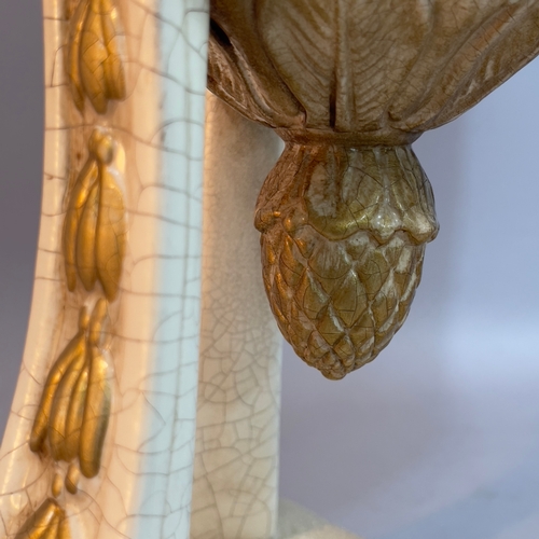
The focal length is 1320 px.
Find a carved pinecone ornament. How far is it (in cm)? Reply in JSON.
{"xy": [344, 249], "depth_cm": 28.2}
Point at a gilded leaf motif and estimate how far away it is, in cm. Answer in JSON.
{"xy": [78, 400], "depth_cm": 23.9}
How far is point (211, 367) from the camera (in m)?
0.328
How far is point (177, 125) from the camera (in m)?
0.228
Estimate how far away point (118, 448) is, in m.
0.233
